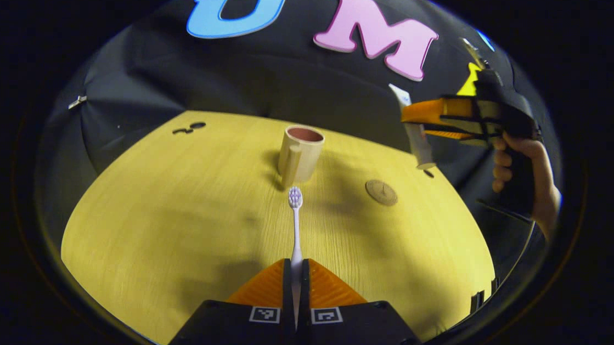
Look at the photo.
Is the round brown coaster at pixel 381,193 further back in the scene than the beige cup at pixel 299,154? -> Yes.
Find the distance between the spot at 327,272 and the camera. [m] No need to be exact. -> Roughly 0.11 metres from the viewpoint.
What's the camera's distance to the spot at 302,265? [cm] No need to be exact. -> Around 12 centimetres.
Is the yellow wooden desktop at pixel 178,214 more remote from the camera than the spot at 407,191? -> No.
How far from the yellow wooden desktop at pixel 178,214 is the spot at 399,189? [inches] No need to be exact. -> The distance is about 20 inches.
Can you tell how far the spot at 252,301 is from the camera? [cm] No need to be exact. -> Estimated at 7 centimetres.
